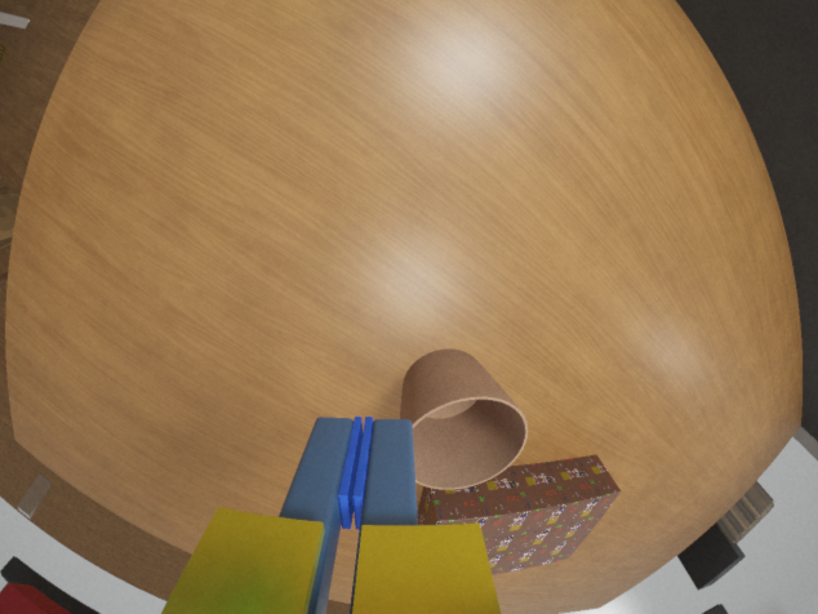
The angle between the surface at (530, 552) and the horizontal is 0°.
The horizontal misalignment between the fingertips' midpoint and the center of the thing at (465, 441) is 0.142 m.
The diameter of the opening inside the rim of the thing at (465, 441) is 0.096 m.
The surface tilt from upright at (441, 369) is 8°.
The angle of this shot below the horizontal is 65°.
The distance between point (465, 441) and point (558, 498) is 0.156 m.
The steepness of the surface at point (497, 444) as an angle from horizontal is 83°.
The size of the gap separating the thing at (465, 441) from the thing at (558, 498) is 0.075 m.
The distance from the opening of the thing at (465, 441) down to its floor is 0.079 m.
